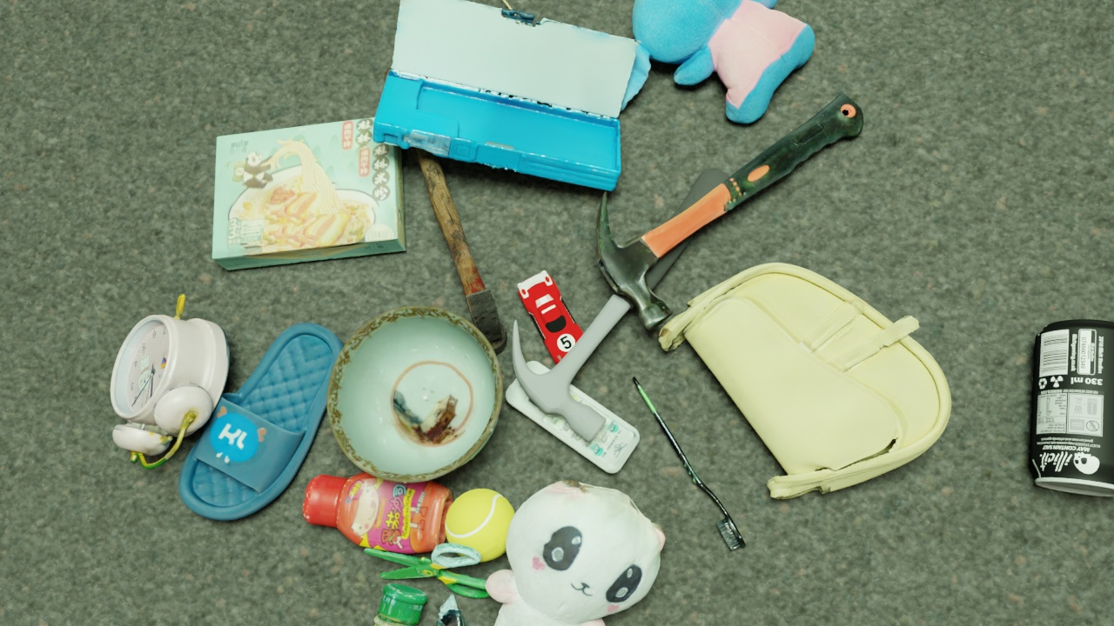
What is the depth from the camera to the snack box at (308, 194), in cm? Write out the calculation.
Opposite edges: (213, 194), (402, 194)
True span across the view ≈ 19.9 cm
Span in pixels = 402 - 213 = 189 px
Focal length ≈ 800 px
Distance from the camera = focal length · true span / span in pixels = 800 · 19.9 / 189 = 84.2 cm
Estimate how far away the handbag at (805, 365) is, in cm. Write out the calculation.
Opposite edges: (740, 271), (888, 472)
True span across the view ≈ 23.1 cm
Span in pixels = √((888 - 740)² + (472 - 271)²) = 250 px
Distance from the camera = focal length · true span / span in pixels = 800 · 23.1 / 250 = 73.9 cm
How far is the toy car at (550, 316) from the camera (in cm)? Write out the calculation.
Opposite edges: (530, 277), (569, 351)
True span across the view ≈ 8.4 cm
Span in pixels = √((569 - 530)² + (351 - 277)²) = 84 px
Distance from the camera = focal length · true span / span in pixels = 800 · 8.4 / 84 = 80.0 cm
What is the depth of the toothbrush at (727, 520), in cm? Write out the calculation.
Opposite edges: (637, 379), (736, 550)
True span across the view ≈ 18.8 cm
Span in pixels = √((736 - 637)² + (550 - 379)²) = 198 px
Distance from the camera = focal length · true span / span in pixels = 800 · 18.8 / 198 = 76.0 cm
